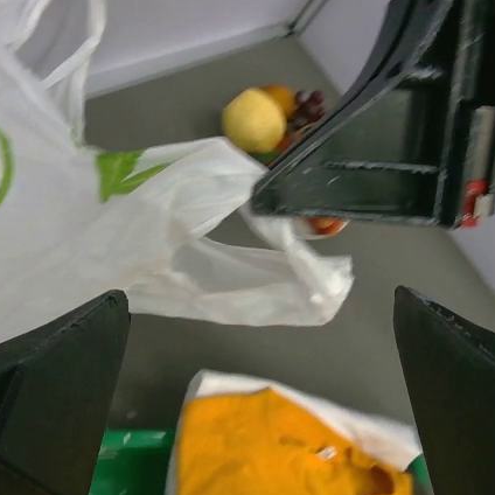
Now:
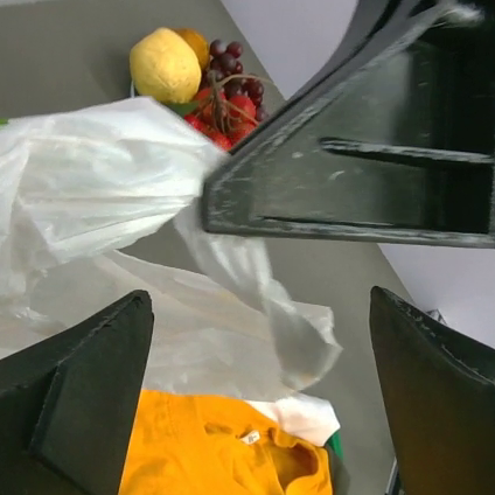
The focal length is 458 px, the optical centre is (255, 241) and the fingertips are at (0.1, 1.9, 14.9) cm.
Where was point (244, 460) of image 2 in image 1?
[318, 473]
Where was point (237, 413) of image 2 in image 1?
[312, 429]
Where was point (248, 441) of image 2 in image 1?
[323, 457]
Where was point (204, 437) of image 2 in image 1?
[278, 446]
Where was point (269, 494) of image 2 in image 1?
out of view
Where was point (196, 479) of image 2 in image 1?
[268, 482]
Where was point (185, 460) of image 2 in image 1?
[258, 464]
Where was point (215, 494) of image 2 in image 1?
out of view
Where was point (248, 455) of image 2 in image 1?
[322, 469]
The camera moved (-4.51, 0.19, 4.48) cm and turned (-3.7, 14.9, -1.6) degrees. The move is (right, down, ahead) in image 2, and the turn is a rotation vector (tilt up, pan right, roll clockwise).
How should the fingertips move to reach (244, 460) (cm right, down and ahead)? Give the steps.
In image 1: (318, 473)
Lens distortion: small
Corrected for the turn = (318, 473) rotated by (3.7, -14.9, 1.6) degrees = (192, 437)
Shift in x = 192 - 244 = -52 px
Pixels from centre = 192 - 255 = -63 px
Depth = (focal length × move right - pixels from centre × move ahead) / shift = (458 × (-4.51) - (-63) × 4.48) / (-52) = (-2065.58 - (-282.24)) / (-52) = -1783.34 / (-52) = 34.3 cm
Right of the camera ≈ -0.9 cm
Down from the camera ≈ 16.6 cm
From the fingertips = (right, down, depth) - fingertips = (-0.9, 16.6, 34.3) - (0.1, 1.9, 14.9) = (-1.0, 14.7, 19.4) cm
Between the fingers? no
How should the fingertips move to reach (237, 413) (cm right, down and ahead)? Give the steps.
In image 1: (312, 429)
Lens distortion: small
Corrected for the turn = (312, 429) rotated by (3.7, -14.9, 1.6) degrees = (187, 395)
Shift in x = 187 - 237 = -50 px
Pixels from centre = 187 - 255 = -68 px
Depth = (focal length × move right - pixels from centre × move ahead) / shift = (458 × (-4.51) - (-68) × 4.48) / (-50) = (-2065.58 - (-304.64)) / (-50) = -1760.94 / (-50) = 35.2 cm
Right of the camera ≈ -1.4 cm
Down from the camera ≈ 13.4 cm
From the fingertips = (right, down, depth) - fingertips = (-1.4, 13.4, 35.2) - (0.1, 1.9, 14.9) = (-1.5, 11.5, 20.3) cm
Between the fingers? no
